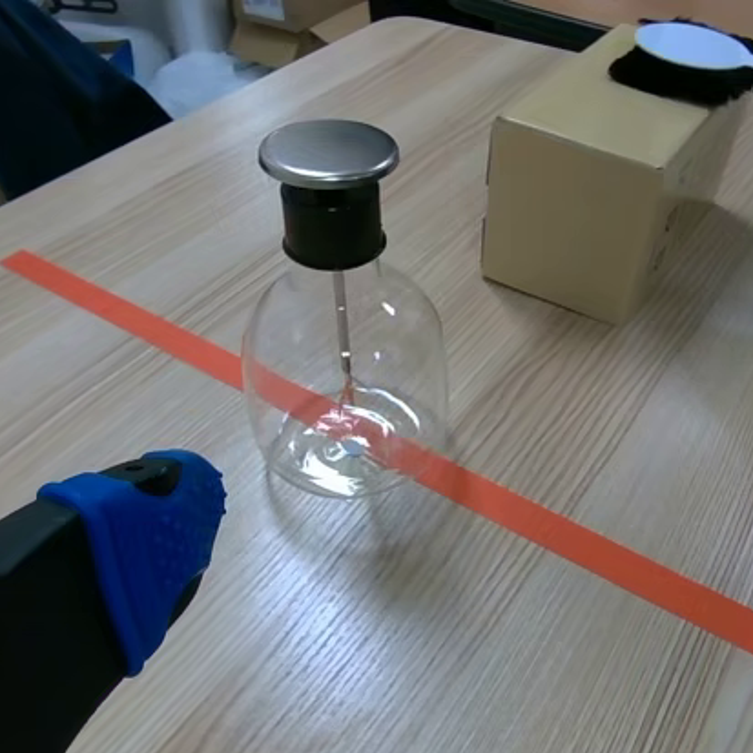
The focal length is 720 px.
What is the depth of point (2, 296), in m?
0.443
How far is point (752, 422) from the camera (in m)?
0.381
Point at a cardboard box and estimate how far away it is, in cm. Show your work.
Position in the image: (591, 203)
Edge pixels: (518, 288), (647, 93)
Size in the image = sqrt((647 - 518)**2 + (288 - 93)**2) = 234 px
Real size ~ 12.9 cm
Distance = focal length * real size / size in the image = 720 * 12.9 / 234 = 39.7 cm
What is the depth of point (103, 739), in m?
0.269
